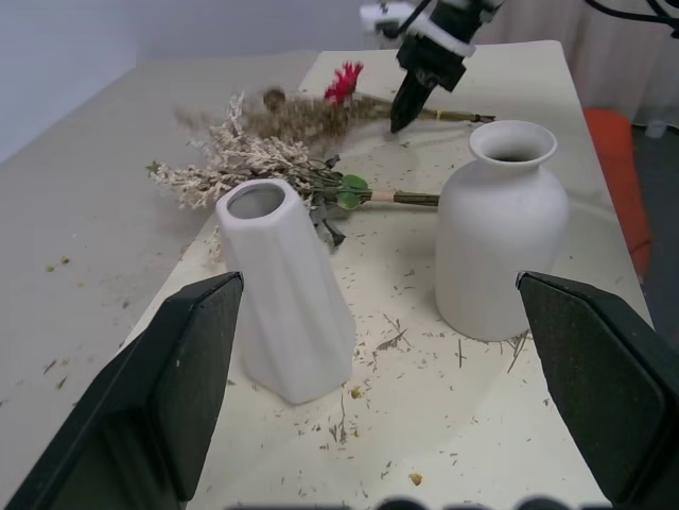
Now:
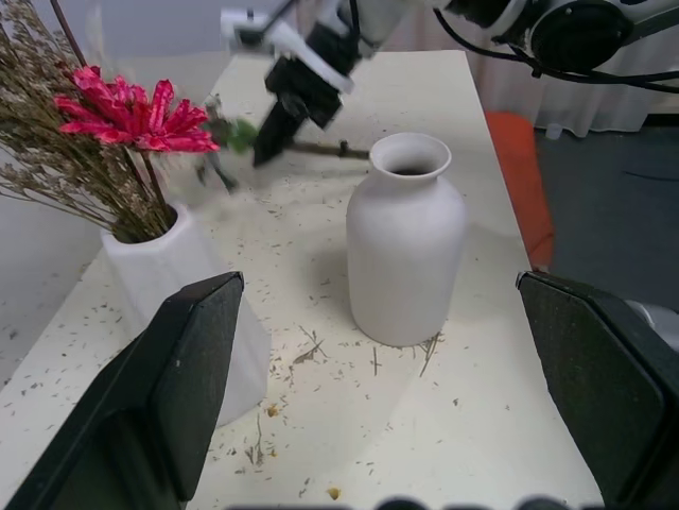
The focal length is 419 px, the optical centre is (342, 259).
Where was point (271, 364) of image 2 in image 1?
[355, 349]
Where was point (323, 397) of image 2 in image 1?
[406, 385]
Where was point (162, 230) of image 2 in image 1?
[269, 209]
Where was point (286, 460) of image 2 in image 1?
[369, 442]
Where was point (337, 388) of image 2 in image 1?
[421, 377]
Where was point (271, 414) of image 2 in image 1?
[354, 396]
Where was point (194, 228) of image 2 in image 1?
[298, 209]
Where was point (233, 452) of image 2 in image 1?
[318, 428]
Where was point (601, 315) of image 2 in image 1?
on the gripper
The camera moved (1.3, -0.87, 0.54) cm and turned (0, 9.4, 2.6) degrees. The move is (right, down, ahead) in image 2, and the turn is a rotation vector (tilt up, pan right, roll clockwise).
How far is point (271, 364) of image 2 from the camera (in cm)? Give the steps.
In image 1: (355, 349)
Lens distortion: small
With the camera's turn undone = (355, 349) rotated by (0, -9.4, -2.6) degrees = (290, 351)
Shift in x = 290 - 271 = 19 px
Pixels from centre = 290 - 342 = -52 px
Depth = (focal length * move right - pixels from centre * move ahead) / shift = (419 * 1.3 - (-52) * 0.54) / 19 = (544.7 - (-28.08)) / 19 = 572.78 / 19 = 30.1 cm
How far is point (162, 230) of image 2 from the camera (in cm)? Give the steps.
In image 1: (269, 209)
Lens distortion: small
With the camera's turn undone = (269, 209) rotated by (0, -9.4, -2.6) degrees = (193, 212)
Shift in x = 193 - 162 = 31 px
Pixels from centre = 193 - 342 = -149 px
Depth = (focal length * move right - pixels from centre * move ahead) / shift = (419 * 1.3 - (-149) * 0.54) / 31 = (544.7 - (-80.46)) / 31 = 625.16 / 31 = 20.2 cm
